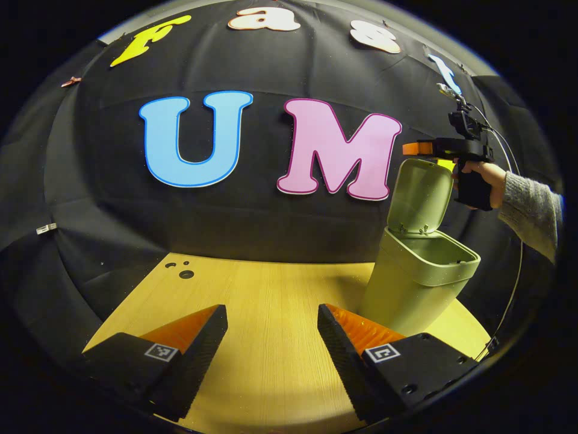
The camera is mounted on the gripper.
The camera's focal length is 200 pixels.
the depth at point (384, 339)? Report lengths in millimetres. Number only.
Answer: 81
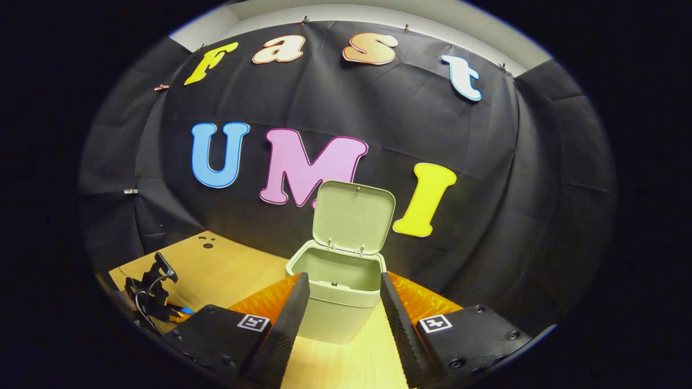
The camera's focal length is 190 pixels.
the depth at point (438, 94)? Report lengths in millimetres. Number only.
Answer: 484
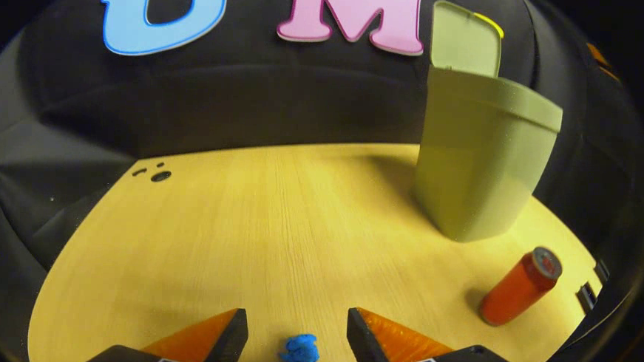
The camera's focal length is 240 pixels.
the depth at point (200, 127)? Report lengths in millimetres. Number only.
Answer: 498
